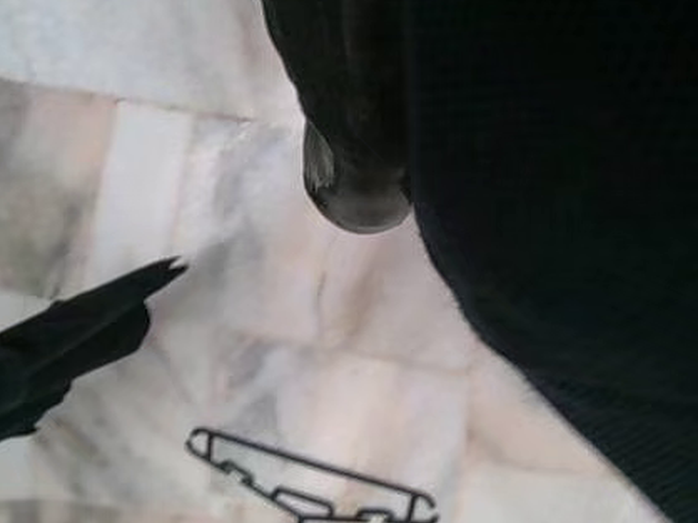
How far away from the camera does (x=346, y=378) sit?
85.9cm

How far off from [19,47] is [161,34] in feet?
0.682

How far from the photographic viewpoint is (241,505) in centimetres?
95.2

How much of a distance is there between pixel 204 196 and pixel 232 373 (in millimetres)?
240

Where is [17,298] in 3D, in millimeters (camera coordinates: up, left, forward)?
(-53, 476, 974)

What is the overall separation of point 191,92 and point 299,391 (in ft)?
1.330

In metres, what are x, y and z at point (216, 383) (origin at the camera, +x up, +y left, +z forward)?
(-0.166, 0.180, 0.914)

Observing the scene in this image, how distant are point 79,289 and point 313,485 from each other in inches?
16.56

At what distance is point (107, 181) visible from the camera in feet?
2.913

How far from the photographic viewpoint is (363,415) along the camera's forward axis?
0.864 meters

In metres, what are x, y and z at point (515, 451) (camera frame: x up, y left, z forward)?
(-0.237, -0.207, 0.818)

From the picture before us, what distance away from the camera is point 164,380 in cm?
93.7

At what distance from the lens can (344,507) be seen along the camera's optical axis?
2.962 feet

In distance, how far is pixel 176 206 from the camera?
867 mm

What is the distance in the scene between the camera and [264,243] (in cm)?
84.5

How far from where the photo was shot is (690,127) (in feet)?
0.204

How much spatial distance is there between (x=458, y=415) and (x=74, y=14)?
2.293 feet

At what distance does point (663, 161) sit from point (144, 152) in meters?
0.860
